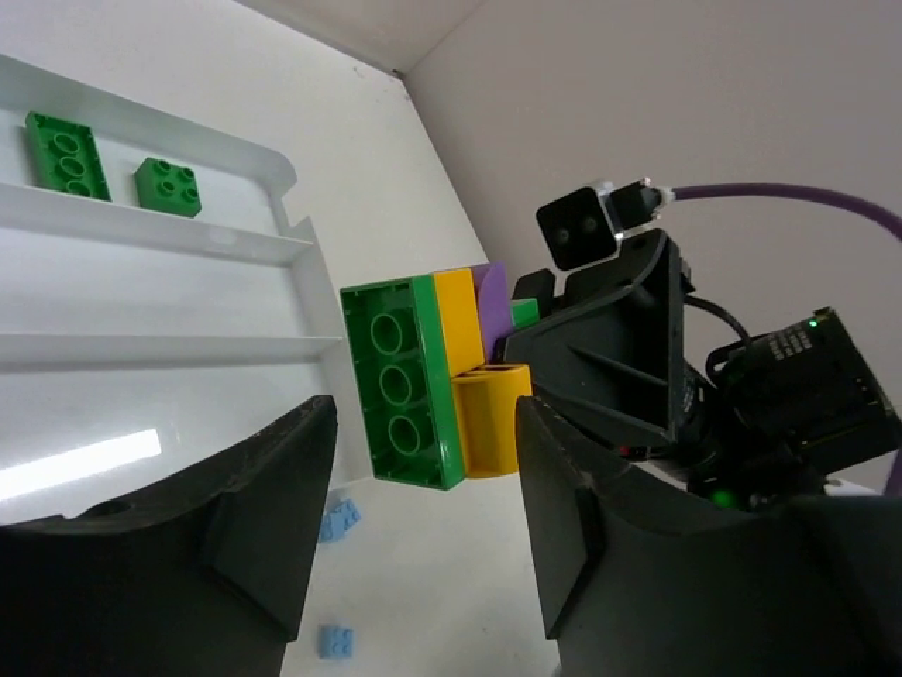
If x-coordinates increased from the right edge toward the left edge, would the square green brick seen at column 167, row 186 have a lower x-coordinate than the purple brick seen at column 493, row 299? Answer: no
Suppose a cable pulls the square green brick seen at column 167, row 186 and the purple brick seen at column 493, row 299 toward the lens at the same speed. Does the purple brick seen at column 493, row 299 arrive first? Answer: yes
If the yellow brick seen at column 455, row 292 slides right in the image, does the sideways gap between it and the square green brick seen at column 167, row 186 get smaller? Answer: no
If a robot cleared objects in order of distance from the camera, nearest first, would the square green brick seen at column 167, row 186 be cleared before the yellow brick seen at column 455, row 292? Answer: no
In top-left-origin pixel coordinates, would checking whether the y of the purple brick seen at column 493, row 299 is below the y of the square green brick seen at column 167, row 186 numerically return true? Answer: no
